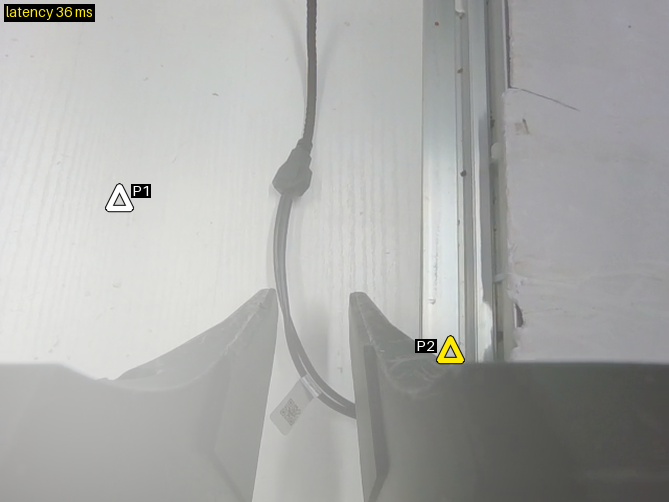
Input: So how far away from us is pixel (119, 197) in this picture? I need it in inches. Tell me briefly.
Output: Depth: 7.0 in.
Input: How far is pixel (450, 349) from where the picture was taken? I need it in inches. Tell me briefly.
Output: I'd say 7.6 in.
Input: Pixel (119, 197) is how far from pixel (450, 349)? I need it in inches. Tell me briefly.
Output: Roughly 6.5 in in a straight line.
